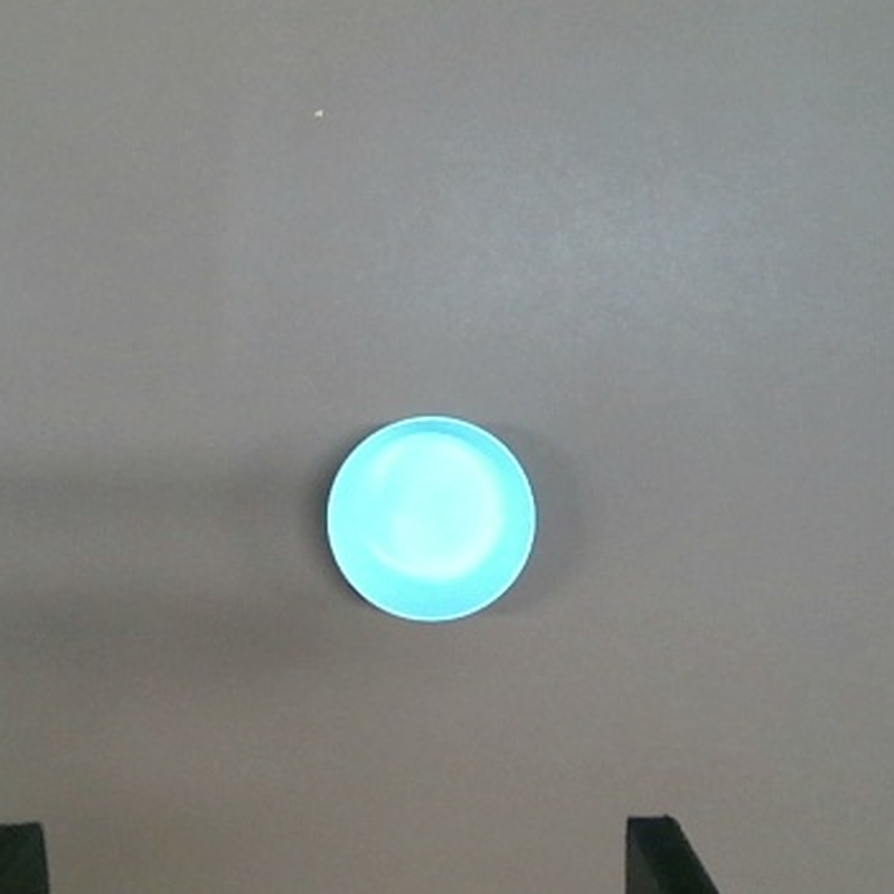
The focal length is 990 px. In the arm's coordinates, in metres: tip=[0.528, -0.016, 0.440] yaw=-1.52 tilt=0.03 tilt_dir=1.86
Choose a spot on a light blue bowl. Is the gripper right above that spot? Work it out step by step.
Light blue bowl: pixel (433, 514)
Going straight down, the gripper lands at: (401, 487)
Gap right in the image ≈ 0.019 m
Gap up in the image ≈ -0.017 m
Image right, in the arm's axes = (cos(yaw), sin(yaw)) = (cos(-1.52), sin(-1.52)) = (0.051, -0.999)
Image up, in the arm's axes = (-sin(yaw), cos(yaw)) = (0.999, 0.051)
Move = gap right · image right + gap up · image up = 0.019 · (0.051, -0.999) + (-0.017) · (0.999, 0.051) = (-0.016, -0.020) m
Goal = tip + move = (0.528, -0.016) + (-0.016, -0.020) = (0.512, -0.036) m
Distance to move = √((-0.016)² + (-0.020)²) = 0.026 m
Lined up (within 0.02 m)? 0.026 ≥ 0.02, so no
